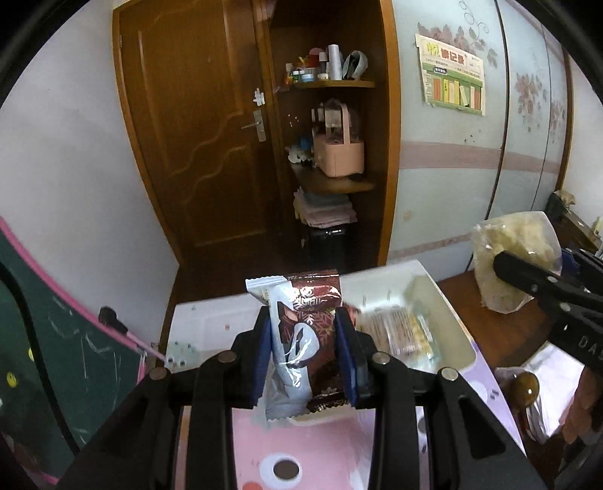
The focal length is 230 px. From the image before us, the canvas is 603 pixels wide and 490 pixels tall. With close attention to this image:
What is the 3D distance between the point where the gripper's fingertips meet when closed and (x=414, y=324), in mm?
364

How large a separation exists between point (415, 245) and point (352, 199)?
41.1 centimetres

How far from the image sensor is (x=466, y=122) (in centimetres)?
68.0

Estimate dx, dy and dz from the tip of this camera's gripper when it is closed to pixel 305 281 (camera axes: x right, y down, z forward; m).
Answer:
(0.003, -0.021, -0.005)

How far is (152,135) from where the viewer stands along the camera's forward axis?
1.032 meters

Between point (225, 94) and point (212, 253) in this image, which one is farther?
point (212, 253)

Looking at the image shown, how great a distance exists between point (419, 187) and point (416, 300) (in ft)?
2.018

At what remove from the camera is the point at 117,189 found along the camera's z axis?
89.7cm

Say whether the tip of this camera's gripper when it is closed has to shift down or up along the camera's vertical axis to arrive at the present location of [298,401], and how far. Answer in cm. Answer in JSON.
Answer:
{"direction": "down", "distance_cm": 3.8}

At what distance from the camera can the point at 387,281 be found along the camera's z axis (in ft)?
1.489

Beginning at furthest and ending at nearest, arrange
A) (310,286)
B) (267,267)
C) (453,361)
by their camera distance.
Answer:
(267,267)
(453,361)
(310,286)

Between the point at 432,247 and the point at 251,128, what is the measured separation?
1.200 m

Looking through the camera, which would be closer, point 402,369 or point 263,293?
point 402,369

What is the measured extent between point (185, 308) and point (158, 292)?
36.00 inches

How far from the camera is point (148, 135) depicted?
3.359 feet

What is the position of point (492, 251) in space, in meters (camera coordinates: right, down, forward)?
(0.146, -0.003, 0.131)

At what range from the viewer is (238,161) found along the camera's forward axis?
4.158 feet

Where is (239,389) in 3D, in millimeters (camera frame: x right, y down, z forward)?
(-19, 44, 64)

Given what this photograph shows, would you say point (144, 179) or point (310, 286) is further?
point (144, 179)

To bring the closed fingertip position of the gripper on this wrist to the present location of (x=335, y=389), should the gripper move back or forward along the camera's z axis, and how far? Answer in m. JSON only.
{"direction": "back", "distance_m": 0.030}

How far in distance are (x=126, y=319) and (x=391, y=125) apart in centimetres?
137.8

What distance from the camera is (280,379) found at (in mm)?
104

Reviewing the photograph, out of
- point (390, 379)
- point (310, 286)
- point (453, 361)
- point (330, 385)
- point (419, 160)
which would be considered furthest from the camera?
point (419, 160)

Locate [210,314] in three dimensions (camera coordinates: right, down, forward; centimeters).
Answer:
(-21.2, 14.1, 50.9)

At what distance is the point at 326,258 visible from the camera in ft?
4.260

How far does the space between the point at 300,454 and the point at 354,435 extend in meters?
0.091

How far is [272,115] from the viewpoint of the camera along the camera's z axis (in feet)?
3.656
